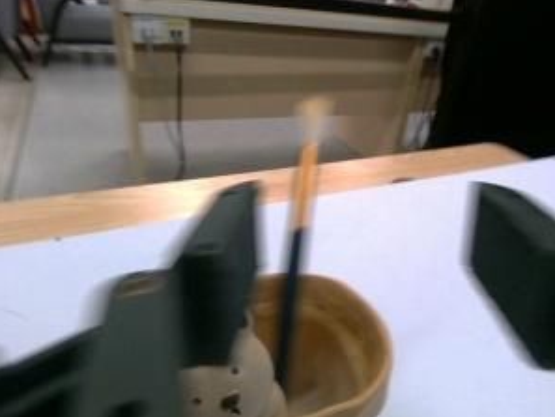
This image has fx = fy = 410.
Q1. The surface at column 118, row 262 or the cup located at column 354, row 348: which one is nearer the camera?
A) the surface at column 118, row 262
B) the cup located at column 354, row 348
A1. B

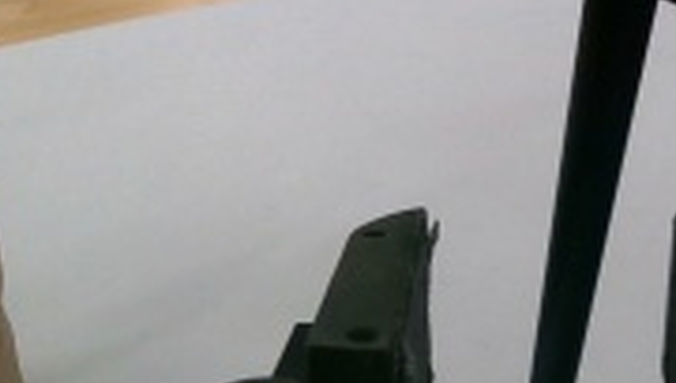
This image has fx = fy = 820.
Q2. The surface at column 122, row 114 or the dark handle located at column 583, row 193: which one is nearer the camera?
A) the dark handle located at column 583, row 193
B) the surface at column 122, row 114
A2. A

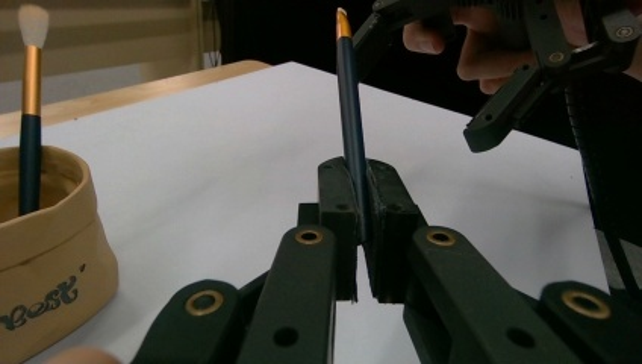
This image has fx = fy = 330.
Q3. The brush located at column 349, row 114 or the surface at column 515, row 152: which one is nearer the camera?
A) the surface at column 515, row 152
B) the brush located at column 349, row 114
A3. B

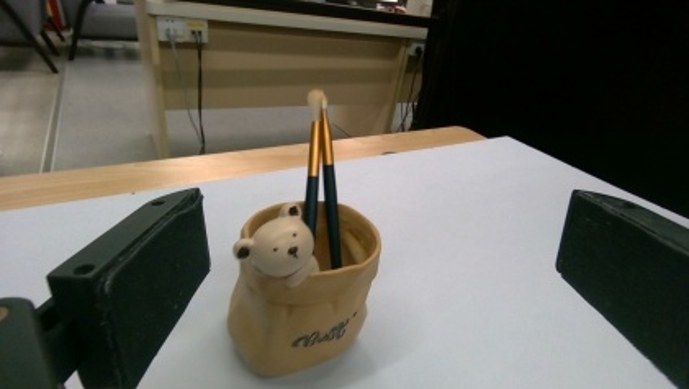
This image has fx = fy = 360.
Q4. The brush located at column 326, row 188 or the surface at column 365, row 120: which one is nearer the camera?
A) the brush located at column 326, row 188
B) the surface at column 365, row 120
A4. A

